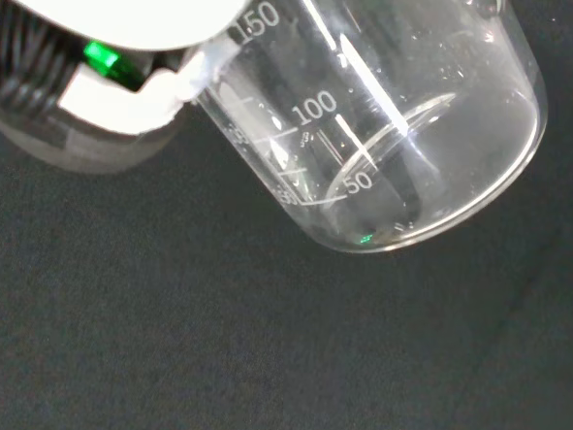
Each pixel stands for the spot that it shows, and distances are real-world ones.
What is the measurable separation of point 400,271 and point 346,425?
8.9cm

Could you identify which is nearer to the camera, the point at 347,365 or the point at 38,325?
the point at 38,325

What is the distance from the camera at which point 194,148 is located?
263 millimetres

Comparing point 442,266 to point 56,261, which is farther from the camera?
point 442,266

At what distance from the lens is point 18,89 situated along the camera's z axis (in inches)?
5.45

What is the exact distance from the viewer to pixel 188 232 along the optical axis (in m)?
0.27

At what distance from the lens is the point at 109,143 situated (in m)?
0.14

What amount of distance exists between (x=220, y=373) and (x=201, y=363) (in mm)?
11

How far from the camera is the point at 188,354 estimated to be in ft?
0.93

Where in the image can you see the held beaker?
[381,124]

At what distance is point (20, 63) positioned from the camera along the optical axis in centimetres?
13.7

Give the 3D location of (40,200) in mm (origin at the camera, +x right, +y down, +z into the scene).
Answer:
(-103, -6, 251)

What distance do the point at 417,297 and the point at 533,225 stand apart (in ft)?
0.25

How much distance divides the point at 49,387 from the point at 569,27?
0.30 metres

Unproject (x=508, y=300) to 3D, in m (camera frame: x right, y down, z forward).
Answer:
(0.122, 0.047, 0.329)

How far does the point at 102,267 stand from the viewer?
0.26m

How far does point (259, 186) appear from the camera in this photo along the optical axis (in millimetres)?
275
